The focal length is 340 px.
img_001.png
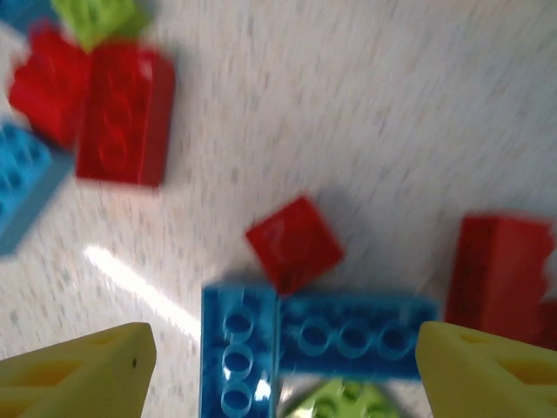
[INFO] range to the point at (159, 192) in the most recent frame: 17.0 centimeters
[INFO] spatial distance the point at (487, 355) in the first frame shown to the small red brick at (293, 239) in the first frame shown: 8.1 centimeters
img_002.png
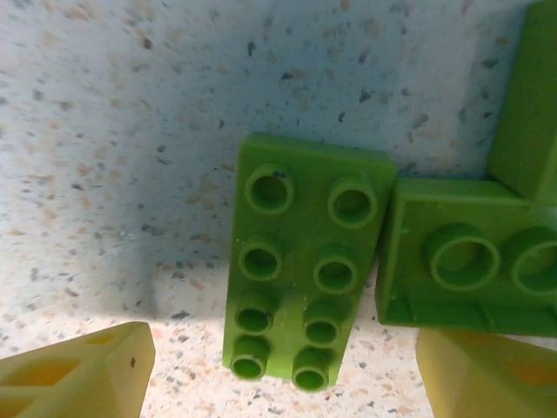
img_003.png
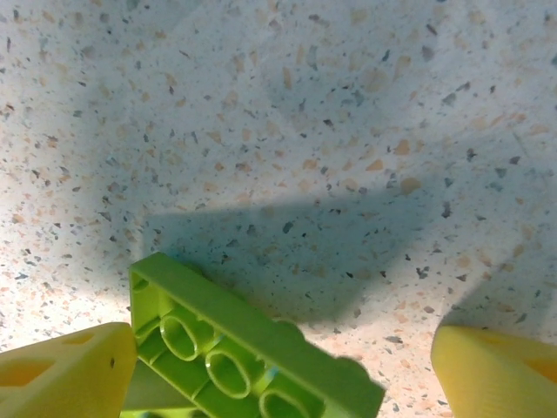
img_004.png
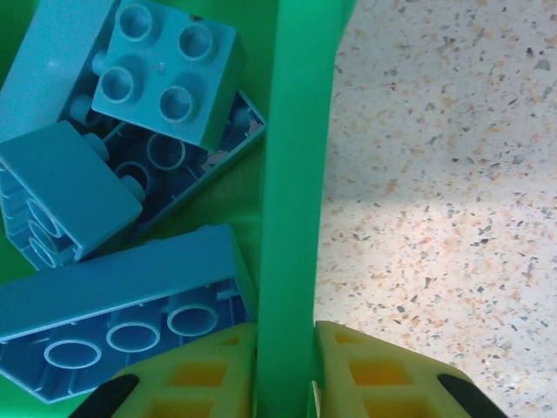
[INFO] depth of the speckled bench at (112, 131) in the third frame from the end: 7.9 centimeters
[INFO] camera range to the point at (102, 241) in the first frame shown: 17.2 centimeters
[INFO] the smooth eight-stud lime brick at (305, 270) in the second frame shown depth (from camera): 7.7 centimeters
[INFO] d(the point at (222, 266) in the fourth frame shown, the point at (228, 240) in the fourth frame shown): 0.9 centimeters
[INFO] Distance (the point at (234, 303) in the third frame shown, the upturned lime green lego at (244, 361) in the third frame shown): 1.4 centimeters
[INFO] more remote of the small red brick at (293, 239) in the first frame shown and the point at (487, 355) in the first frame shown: The small red brick at (293, 239) in the first frame shown
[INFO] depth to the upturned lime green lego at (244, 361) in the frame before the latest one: 8.1 centimeters
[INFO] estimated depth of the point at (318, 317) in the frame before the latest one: 9.5 centimeters
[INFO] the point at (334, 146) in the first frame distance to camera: 16.2 centimeters
